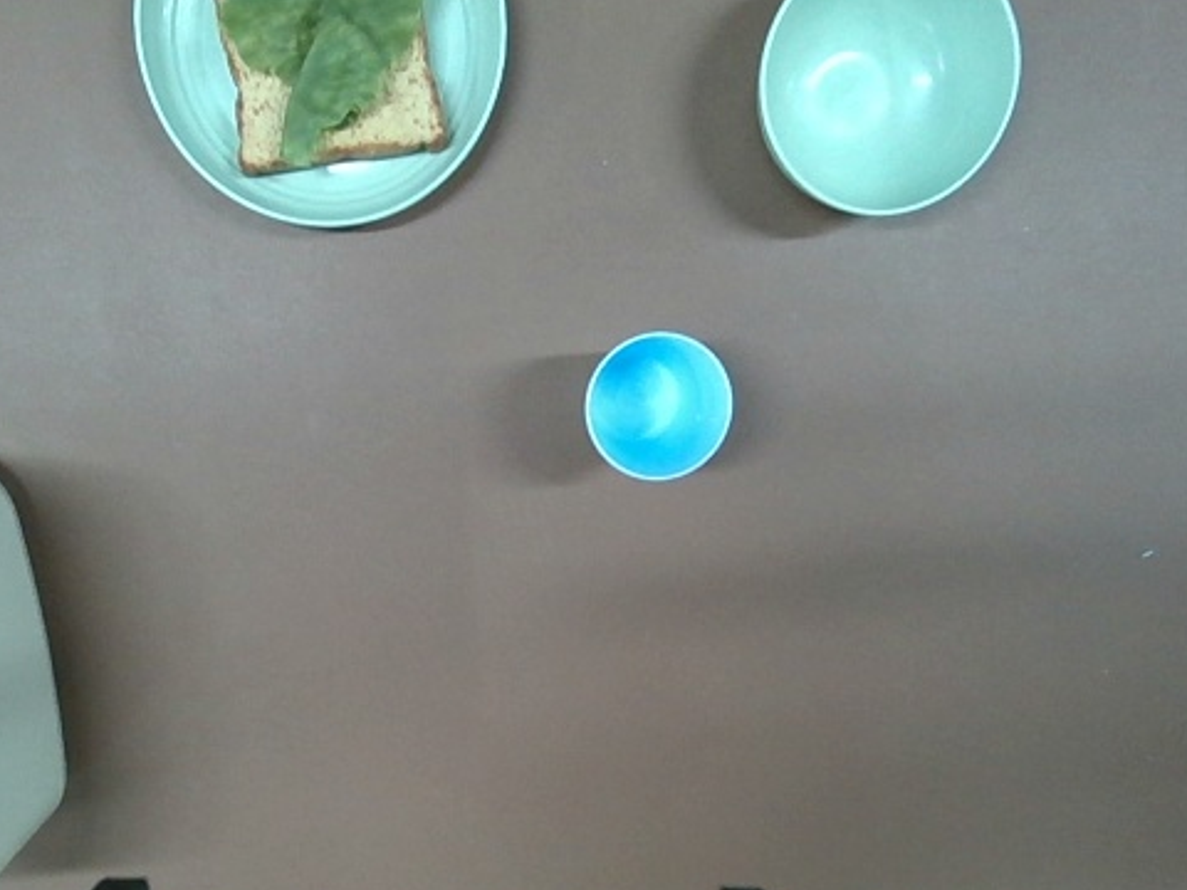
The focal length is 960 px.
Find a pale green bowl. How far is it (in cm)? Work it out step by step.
Pixel: (889, 85)
Edges: (757, 95), (1017, 95)
Size in the image = 1017 - 757 = 260 px
Actual size: about 13.6 cm
Depth = focal length * actual size / size in the image = 960 * 13.6 / 260 = 50.2 cm
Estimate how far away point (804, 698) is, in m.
0.631
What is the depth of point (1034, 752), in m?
0.644
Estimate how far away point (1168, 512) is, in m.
0.606
